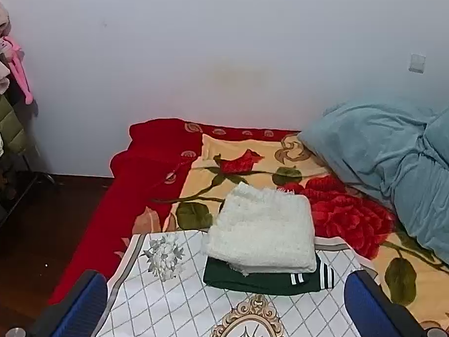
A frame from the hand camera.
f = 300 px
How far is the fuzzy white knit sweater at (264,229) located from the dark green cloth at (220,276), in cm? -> Approx. 18.2 centimeters
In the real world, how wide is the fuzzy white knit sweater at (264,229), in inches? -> Approx. 11.8 inches
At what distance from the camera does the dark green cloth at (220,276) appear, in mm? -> Approx. 779 millimeters
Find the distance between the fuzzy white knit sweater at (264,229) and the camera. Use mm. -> Approx. 840 millimeters
